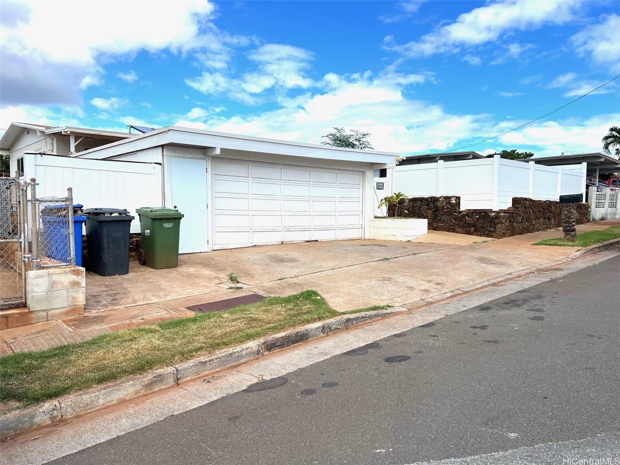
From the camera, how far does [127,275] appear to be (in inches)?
342

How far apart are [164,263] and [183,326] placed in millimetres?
3912

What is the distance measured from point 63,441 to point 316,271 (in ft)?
21.3

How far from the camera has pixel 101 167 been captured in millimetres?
9805

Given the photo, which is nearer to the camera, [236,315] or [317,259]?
[236,315]

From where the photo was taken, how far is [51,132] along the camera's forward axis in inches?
683

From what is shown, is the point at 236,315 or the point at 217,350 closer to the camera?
the point at 217,350

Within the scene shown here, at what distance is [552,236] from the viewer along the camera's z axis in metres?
16.4

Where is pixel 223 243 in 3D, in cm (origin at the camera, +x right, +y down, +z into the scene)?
(-226, 28, 1205)

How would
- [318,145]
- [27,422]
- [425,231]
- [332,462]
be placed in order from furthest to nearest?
[425,231] → [318,145] → [27,422] → [332,462]

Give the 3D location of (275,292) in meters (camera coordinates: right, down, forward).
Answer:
(-0.59, 1.02, 7.80)

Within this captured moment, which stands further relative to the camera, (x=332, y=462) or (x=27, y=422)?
(x=27, y=422)

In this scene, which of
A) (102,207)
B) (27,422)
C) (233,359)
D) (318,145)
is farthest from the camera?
(318,145)

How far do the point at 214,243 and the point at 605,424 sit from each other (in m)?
9.69

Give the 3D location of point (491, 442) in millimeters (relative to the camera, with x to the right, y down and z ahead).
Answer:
(1258, 1454, 3172)

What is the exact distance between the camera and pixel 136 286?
7.89 m

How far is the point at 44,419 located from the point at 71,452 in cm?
59

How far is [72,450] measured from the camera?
3.37 m

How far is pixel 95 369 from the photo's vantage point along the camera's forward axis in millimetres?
4398

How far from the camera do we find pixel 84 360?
181 inches

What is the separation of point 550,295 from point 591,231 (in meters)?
12.1

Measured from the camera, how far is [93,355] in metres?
4.70

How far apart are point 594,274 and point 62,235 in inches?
395
